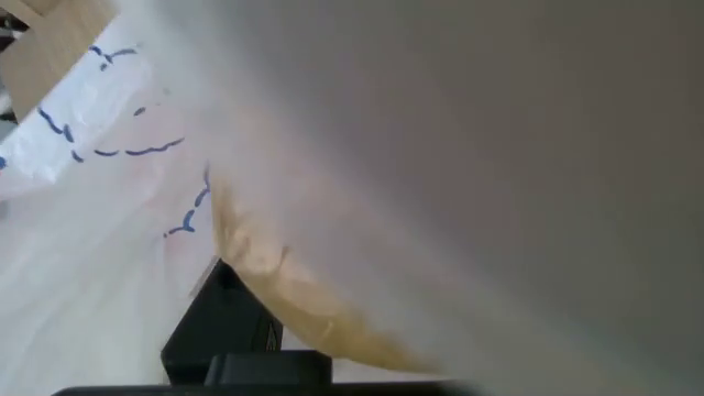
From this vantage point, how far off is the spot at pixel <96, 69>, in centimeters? 12.8 centimeters.
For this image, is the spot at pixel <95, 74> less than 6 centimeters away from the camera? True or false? False.
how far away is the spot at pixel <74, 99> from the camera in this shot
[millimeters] 128 millimeters.
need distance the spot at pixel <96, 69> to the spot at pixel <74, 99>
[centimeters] 1.3 centimeters.
